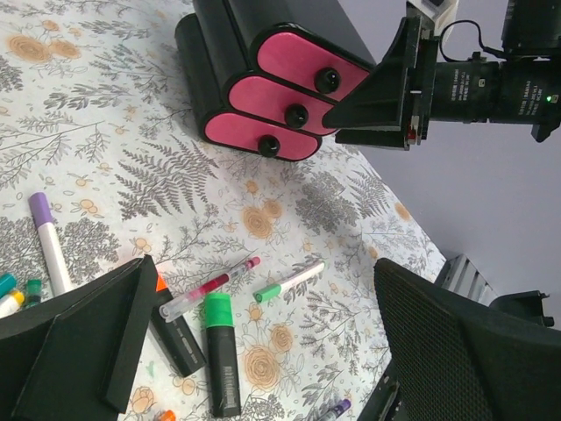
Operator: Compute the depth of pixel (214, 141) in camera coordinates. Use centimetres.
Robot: 48.5
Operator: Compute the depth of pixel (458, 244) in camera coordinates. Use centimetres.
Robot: 78.4
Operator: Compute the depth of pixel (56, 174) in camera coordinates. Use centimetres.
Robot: 33.5
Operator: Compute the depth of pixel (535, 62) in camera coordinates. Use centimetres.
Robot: 32.9
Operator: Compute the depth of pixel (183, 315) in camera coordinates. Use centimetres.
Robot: 33.7
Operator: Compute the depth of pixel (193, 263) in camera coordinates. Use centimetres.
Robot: 37.3
